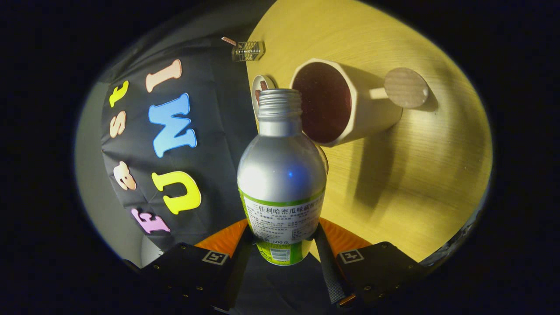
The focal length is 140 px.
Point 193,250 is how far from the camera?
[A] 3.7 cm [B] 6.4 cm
B
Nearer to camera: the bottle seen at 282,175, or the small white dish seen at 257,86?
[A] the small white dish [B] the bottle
B
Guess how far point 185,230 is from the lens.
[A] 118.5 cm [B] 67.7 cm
B
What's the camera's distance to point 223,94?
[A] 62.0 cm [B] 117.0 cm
A
